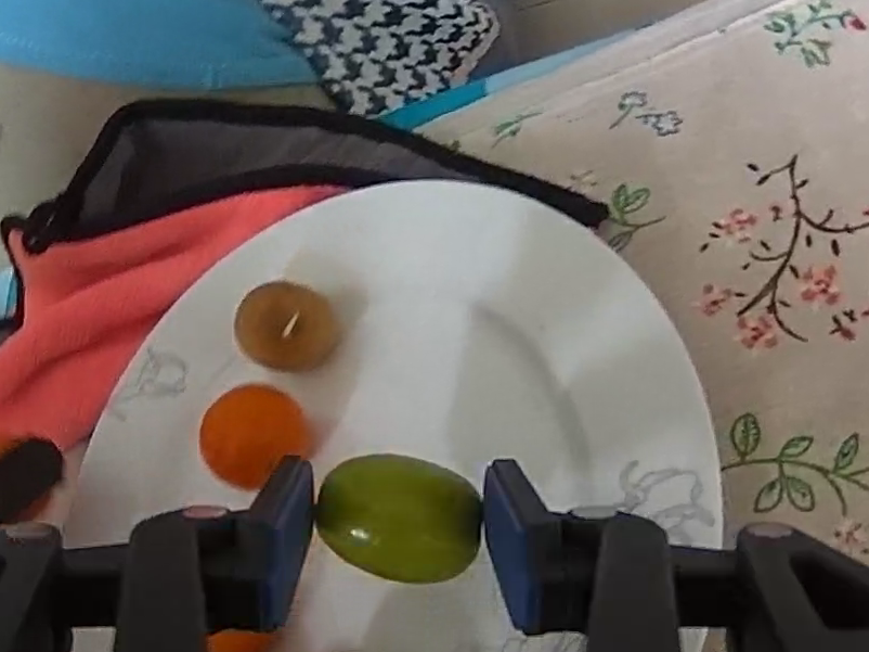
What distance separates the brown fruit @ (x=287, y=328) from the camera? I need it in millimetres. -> About 221 millimetres from the camera.
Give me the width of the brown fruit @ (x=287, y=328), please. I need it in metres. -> I'd say 0.030 metres.
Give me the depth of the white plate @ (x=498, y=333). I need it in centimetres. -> It's about 20.8 centimetres away.
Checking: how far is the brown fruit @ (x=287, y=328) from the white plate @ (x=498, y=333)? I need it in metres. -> Around 0.058 metres.
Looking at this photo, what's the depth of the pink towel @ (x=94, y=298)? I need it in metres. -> It's about 0.281 metres away.
